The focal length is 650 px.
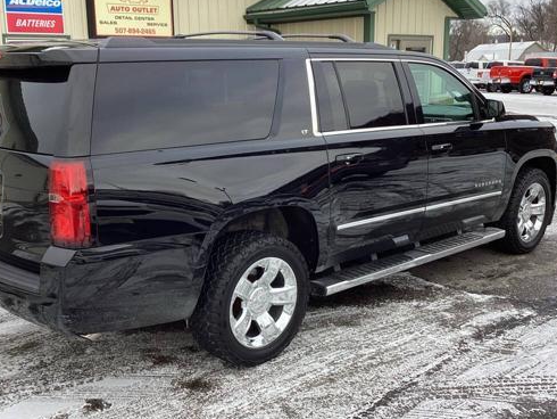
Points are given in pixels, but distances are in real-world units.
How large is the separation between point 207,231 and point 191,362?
0.97 metres

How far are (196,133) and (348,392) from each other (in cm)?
164

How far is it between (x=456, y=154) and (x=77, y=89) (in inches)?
121

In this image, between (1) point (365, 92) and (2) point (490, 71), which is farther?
(2) point (490, 71)

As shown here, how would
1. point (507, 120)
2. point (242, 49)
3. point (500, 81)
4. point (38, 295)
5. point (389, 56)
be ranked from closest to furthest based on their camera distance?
point (38, 295)
point (242, 49)
point (389, 56)
point (507, 120)
point (500, 81)

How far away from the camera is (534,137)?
5886mm

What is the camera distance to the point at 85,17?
9467 millimetres

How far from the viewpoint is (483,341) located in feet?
14.0

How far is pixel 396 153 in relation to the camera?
4.50 metres

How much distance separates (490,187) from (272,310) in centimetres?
249

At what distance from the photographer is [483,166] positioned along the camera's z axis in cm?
534

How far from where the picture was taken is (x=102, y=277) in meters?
3.09

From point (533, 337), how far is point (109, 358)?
9.03 ft

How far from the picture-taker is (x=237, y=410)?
3.40 metres

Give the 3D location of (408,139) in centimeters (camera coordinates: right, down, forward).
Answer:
(92, -49, 461)

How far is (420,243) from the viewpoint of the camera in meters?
5.12

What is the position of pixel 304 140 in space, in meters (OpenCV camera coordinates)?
(0.15, -0.42, 3.94)

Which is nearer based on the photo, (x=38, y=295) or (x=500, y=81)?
(x=38, y=295)

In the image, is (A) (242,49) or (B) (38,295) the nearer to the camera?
(B) (38,295)

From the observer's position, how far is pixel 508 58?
210 feet

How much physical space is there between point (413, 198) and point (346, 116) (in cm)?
88

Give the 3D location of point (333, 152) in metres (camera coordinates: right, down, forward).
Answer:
(0.35, -0.36, 4.08)

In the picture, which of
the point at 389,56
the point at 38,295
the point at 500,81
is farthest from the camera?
the point at 500,81
